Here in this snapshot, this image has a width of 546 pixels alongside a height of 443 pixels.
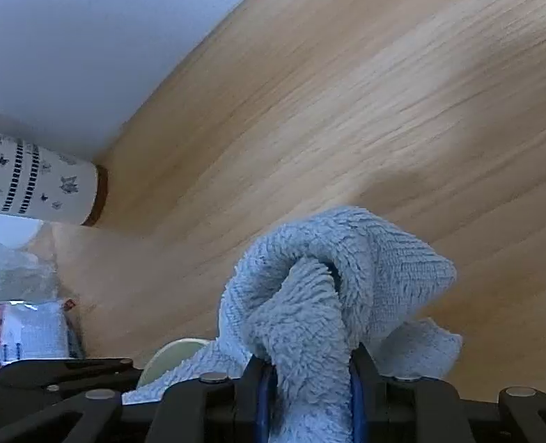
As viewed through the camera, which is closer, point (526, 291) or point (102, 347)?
point (526, 291)

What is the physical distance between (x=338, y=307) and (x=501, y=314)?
0.108m

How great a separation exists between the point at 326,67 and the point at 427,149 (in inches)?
3.67

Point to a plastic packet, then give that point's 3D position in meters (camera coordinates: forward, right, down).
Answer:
[15, 314], at (0.472, -0.261, 0.091)

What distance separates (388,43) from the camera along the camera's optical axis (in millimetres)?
263

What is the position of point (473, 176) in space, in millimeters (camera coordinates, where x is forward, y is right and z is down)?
(214, 87, -20)

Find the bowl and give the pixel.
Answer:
(175, 355)

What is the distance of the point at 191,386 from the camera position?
9.1 cm

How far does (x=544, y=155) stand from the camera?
7.48 inches

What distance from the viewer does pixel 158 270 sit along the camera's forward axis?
0.394 meters

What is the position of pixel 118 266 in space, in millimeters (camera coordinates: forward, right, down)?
(446, -138, 39)

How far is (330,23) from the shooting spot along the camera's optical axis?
0.985 feet

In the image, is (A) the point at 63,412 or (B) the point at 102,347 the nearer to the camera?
(A) the point at 63,412

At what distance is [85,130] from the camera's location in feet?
1.571

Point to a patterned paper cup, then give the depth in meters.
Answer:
[15,171], 0.422 meters

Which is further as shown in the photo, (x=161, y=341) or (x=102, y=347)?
(x=102, y=347)

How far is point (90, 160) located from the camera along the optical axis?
52.0 cm

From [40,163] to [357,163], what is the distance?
0.313 m

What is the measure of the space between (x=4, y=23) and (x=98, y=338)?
0.286 m

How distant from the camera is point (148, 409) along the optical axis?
89 mm
